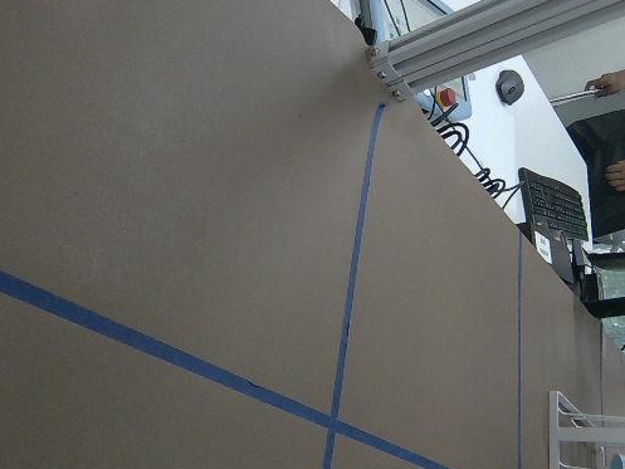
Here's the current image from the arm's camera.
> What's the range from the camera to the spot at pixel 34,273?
31.7 cm.
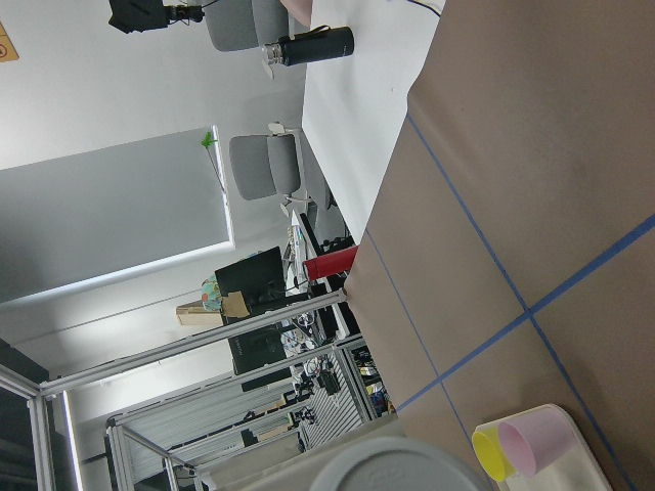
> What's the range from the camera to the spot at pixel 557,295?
60.9 cm.
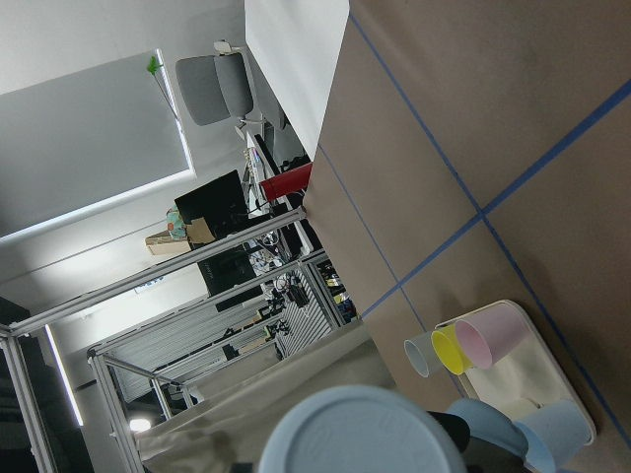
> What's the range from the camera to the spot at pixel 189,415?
177.3 cm.
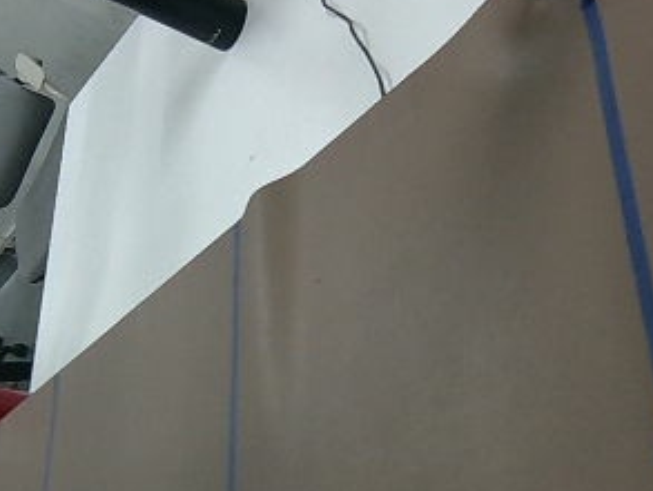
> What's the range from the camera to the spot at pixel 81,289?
151.2 cm.
